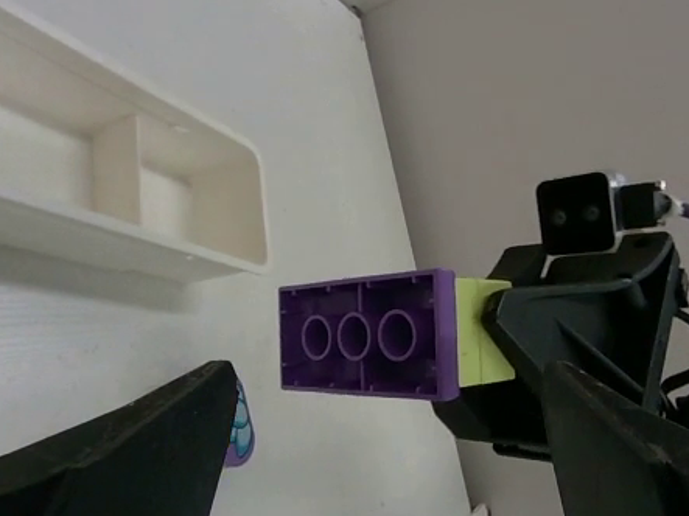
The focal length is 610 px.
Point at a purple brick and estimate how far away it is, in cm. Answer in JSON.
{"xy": [377, 336], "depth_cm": 16.4}
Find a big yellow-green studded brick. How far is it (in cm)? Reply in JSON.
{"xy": [484, 364], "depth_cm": 18.9}
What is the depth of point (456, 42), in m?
0.835
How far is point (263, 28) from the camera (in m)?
0.598
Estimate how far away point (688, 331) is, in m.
0.723
